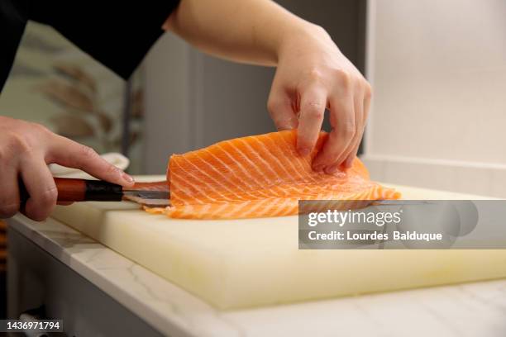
Operator: What does the salmon fillet measure lengthwise, in cm?
Robot: Around 24.1 centimetres, longest side.
Operator: How far does the camera sit from the salmon fillet, in cm?
Robot: That's 91.2 centimetres.
Operator: Estimate how far the knife at [102, 192] lies from the salmon fillet at [258, 180] in the physical scene. I need it in cm.
Robot: That's roughly 16.9 centimetres.
Operator: How far away does the knife sit from the point where this was shot, in cm?
Robot: I'd estimate 85.7 centimetres.
